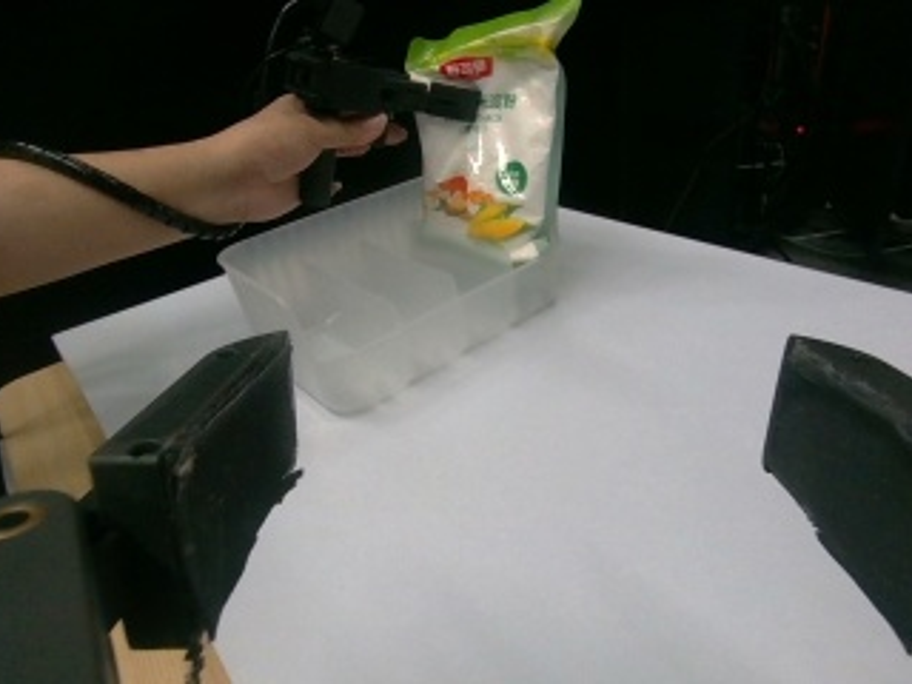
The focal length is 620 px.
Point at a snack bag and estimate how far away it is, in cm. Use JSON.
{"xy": [494, 161], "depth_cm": 46.7}
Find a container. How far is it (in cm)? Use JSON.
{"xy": [312, 289], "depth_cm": 49.5}
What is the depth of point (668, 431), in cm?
36.5
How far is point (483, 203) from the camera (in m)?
0.477
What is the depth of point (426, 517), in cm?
33.0
